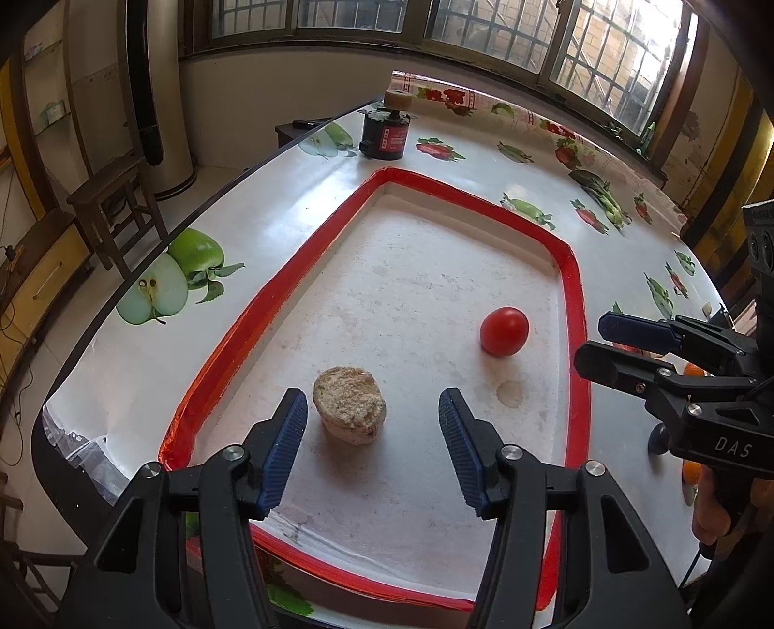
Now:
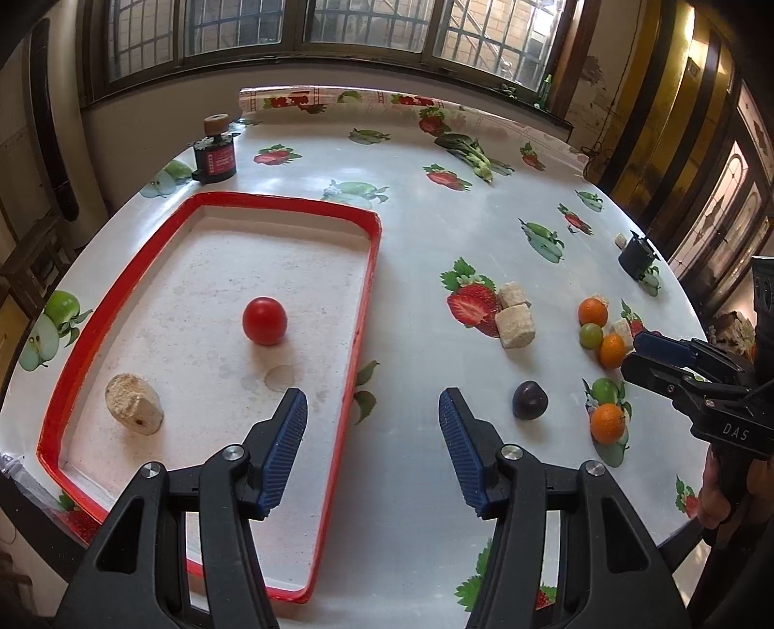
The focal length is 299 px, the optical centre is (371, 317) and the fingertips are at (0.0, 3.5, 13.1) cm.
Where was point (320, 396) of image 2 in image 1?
[542, 416]
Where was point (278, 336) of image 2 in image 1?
[516, 351]
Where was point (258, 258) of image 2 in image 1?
[465, 258]
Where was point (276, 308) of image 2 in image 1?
[525, 322]
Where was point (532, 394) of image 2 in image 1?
[665, 434]
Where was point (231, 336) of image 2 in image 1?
[458, 339]
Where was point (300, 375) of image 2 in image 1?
[526, 392]
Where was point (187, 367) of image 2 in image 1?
[410, 366]
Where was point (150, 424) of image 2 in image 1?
[375, 434]
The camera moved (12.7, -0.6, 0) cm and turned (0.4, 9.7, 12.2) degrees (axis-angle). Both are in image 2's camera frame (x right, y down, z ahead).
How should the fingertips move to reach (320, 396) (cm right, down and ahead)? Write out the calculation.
In image 1: (542, 416)
Lens distortion: too large to triangulate
Depth by eye ~ 18.3 cm
Right of the camera ~ -3.3 cm
Down from the camera ~ 5.0 cm
Offset = (right, down, depth) - fingertips = (-3.3, 5.0, 18.3) - (0.0, 3.5, 13.1) = (-3.3, 1.5, 5.2) cm
Between the fingers? no
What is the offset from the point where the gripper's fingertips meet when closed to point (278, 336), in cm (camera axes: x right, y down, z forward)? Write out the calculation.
In image 1: (516, 351)
Lens distortion: too large to triangulate
Depth by eye ~ 19.0 cm
Right of the camera ~ -6.1 cm
Down from the camera ~ 1.3 cm
Offset = (right, down, depth) - fingertips = (-6.1, 1.3, 19.0) - (0.0, 3.5, 13.1) = (-6.1, -2.2, 5.9) cm
Between the fingers? no
